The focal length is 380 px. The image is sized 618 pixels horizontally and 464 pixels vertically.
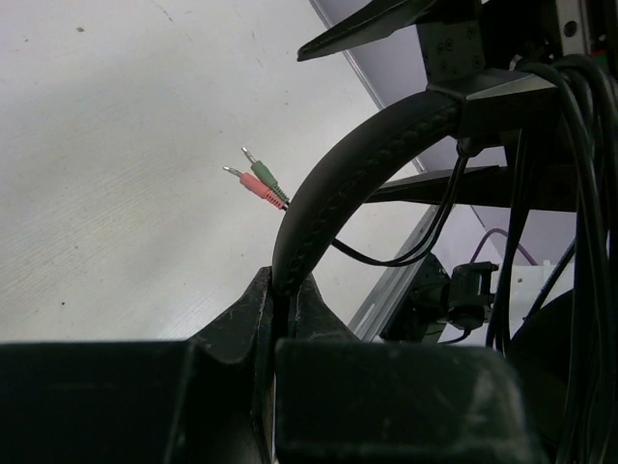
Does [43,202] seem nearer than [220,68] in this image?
Yes

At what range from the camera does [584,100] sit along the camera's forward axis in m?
0.10

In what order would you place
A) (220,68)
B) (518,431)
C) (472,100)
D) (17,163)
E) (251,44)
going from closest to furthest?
(518,431) < (472,100) < (17,163) < (220,68) < (251,44)

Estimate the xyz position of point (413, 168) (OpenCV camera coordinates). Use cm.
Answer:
(21.2, -12.7, 71.8)

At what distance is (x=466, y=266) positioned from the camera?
54.9cm

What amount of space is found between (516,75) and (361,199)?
0.05 metres

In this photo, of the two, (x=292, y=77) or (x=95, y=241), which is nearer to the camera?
(x=95, y=241)

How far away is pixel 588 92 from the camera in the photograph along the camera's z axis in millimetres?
102

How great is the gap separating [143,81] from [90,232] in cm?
18.8

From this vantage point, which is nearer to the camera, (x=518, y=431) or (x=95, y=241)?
(x=518, y=431)

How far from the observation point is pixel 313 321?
0.303 ft

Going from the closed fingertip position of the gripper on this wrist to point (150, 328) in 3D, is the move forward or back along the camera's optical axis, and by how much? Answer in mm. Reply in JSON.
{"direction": "forward", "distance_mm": 232}

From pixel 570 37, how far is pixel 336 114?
476 mm

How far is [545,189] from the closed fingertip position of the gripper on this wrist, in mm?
120

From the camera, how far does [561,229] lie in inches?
28.27

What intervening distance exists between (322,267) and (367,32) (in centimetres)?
36.6

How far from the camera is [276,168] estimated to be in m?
0.52

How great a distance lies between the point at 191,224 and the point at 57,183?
13.6 centimetres

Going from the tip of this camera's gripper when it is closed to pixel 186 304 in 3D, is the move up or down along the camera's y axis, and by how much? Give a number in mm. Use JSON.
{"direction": "down", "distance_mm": 58}

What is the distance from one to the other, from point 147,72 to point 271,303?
42.5 centimetres

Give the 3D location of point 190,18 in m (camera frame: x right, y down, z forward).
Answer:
(-0.145, -0.283, 0.490)

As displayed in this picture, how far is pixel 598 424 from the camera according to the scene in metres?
0.12

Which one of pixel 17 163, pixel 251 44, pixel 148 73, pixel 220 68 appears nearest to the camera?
pixel 17 163

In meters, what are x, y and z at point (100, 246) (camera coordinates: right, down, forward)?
(-0.198, 0.010, 0.370)

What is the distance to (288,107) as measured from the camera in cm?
55.8

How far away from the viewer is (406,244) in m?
0.65

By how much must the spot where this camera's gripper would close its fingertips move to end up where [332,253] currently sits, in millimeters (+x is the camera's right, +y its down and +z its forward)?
(50, 9, 397)
